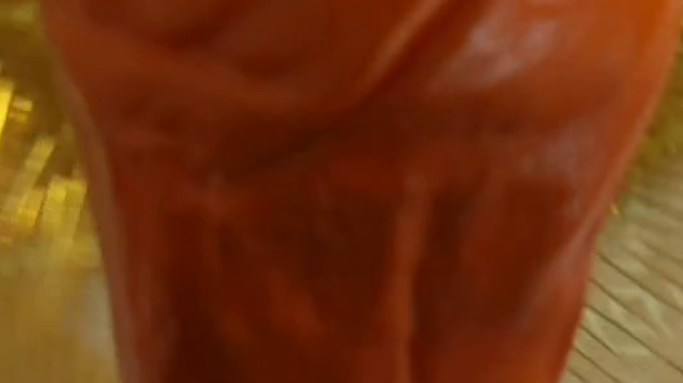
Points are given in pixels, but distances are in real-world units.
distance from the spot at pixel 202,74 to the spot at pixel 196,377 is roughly 24 mm
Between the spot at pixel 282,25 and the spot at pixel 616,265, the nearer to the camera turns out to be the spot at pixel 282,25.
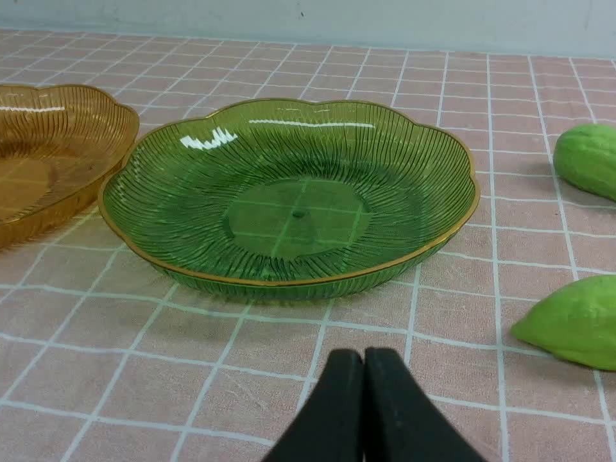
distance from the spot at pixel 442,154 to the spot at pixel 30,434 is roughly 316 mm
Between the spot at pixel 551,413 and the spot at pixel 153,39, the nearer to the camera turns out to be the spot at pixel 551,413.
